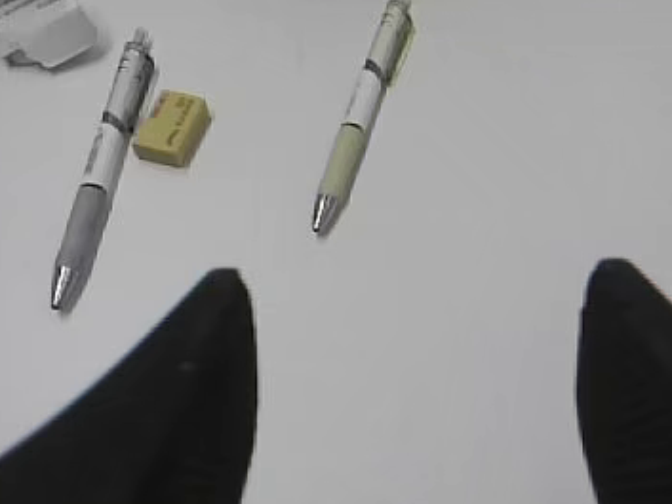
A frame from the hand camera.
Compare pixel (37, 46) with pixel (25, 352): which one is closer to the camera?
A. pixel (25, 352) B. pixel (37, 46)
A
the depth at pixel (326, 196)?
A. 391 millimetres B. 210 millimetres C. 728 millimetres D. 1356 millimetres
A
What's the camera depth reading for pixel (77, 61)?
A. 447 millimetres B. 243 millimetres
A
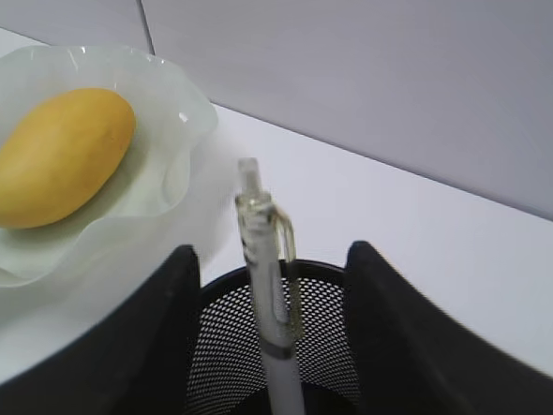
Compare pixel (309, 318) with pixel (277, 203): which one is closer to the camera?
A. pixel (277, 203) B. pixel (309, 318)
B
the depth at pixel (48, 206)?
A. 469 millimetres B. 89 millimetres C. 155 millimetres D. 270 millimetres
D
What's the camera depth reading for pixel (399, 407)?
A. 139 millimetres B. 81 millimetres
B
